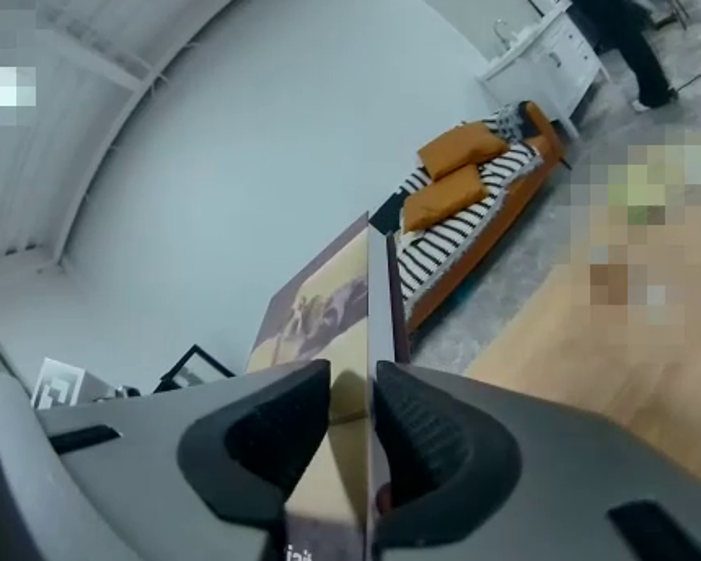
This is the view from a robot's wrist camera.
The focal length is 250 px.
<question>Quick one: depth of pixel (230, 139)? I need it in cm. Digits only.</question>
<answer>160.3</answer>
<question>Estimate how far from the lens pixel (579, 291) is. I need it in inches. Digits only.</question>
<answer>16.9</answer>
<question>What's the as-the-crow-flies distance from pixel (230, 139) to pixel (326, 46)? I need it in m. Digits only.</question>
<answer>1.070</answer>
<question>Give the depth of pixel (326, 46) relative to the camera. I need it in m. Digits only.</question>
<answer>1.407</answer>
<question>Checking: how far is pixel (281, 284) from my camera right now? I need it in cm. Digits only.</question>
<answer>197.5</answer>
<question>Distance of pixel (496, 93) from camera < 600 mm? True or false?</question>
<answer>False.</answer>
